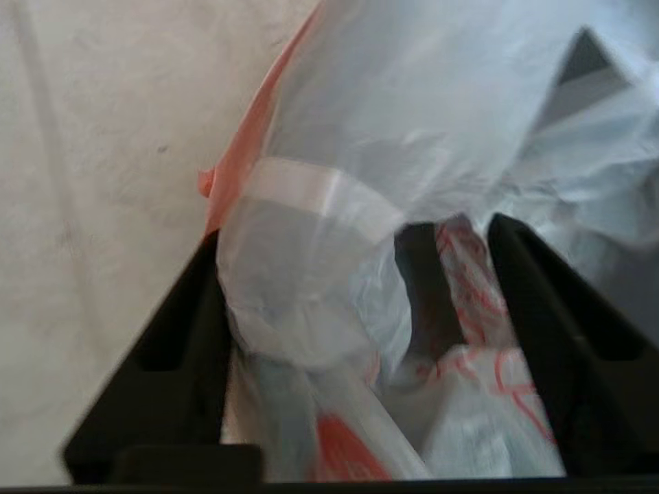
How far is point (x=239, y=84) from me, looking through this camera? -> It's 39.2 cm away.
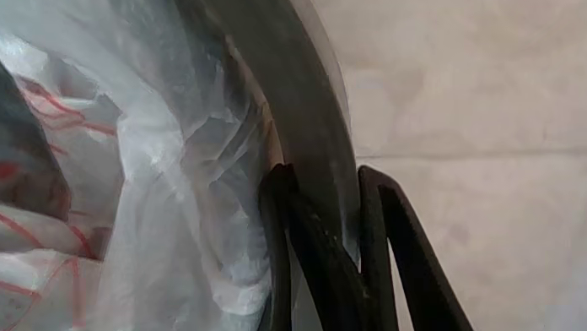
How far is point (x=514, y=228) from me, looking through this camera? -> It's 48.4 cm away.
